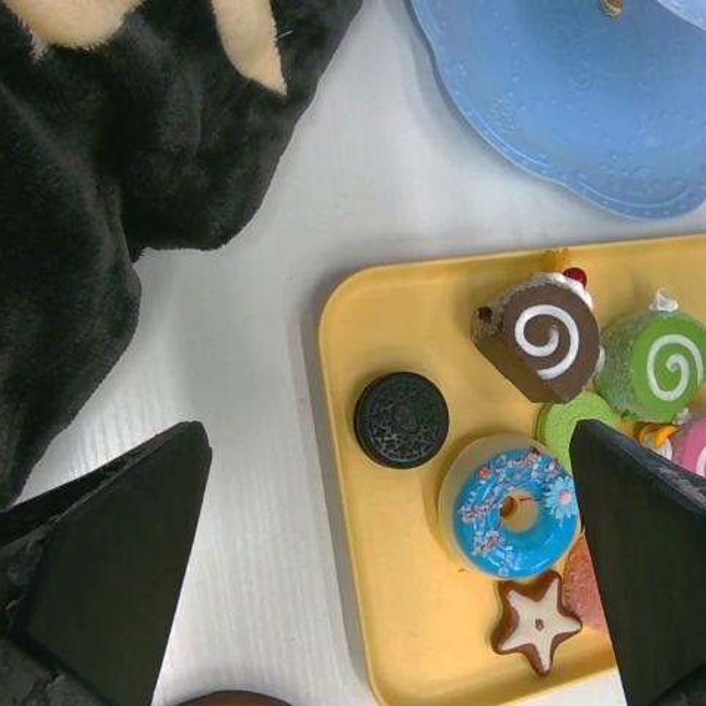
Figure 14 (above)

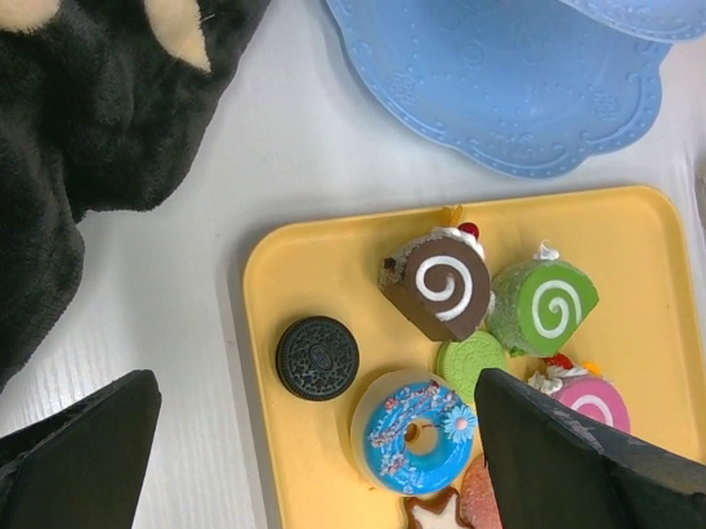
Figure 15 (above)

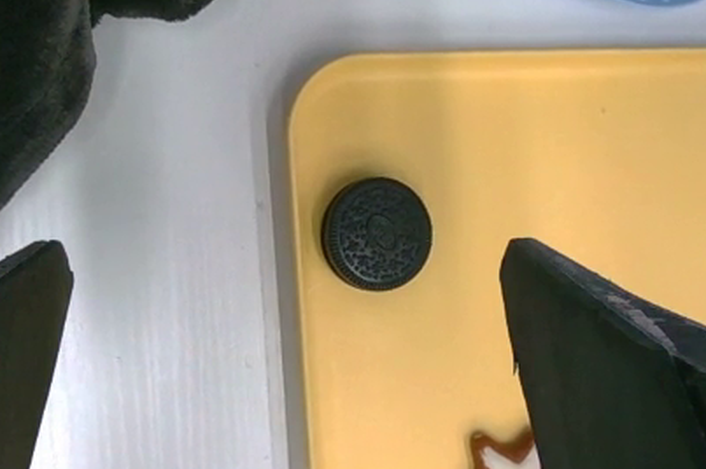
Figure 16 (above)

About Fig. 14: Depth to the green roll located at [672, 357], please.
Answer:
321 millimeters
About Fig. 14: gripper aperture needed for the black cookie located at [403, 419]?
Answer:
46 millimeters
